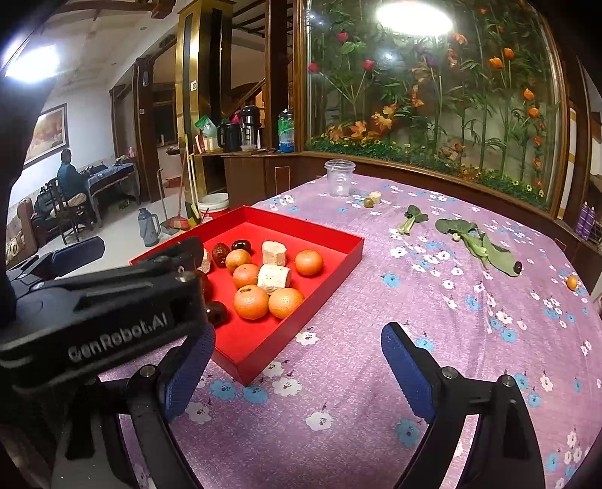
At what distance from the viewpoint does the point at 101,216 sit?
104.05 inches

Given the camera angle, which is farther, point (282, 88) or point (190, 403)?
point (282, 88)

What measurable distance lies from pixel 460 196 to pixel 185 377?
1.450 metres

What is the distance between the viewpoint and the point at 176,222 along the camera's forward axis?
6.893 feet

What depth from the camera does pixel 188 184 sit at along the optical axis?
201.7 centimetres

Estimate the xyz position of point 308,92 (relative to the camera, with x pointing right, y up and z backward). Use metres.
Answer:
(0.076, 1.152, -1.287)

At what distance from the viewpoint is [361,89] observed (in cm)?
111.5

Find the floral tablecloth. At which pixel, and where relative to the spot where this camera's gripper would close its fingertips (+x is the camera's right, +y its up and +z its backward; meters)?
[433, 320], offset (0.150, -0.031, -0.090)

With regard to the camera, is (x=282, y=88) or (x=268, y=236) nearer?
(x=268, y=236)

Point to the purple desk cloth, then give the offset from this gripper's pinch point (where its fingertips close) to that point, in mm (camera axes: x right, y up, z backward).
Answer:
(452,331), offset (166, -41, -71)

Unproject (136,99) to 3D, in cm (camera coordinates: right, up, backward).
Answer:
(-246.0, 244.8, -222.7)

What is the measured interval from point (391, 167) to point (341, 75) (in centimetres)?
69.9

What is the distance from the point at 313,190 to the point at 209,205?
5.036 feet

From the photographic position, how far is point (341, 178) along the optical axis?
541mm

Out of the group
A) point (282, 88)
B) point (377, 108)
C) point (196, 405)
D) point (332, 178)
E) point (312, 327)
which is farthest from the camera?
point (282, 88)

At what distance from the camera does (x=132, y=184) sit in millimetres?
3017

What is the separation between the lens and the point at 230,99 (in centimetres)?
183.3

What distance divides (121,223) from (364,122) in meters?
3.039

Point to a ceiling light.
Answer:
(32, 62)

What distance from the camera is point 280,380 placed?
0.169m
